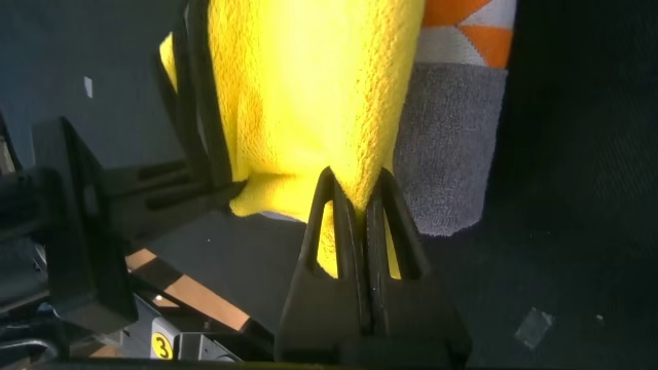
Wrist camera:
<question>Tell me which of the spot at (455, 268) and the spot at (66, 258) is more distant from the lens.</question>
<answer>the spot at (455, 268)</answer>
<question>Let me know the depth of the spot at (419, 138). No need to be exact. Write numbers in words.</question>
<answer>seventeen centimetres</answer>
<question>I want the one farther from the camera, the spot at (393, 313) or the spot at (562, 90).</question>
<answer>the spot at (562, 90)</answer>
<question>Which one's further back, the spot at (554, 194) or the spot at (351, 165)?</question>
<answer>the spot at (554, 194)</answer>
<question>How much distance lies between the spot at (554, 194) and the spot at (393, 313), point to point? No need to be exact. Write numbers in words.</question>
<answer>seventeen centimetres</answer>
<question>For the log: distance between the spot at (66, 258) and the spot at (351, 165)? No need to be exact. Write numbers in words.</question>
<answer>fourteen centimetres</answer>
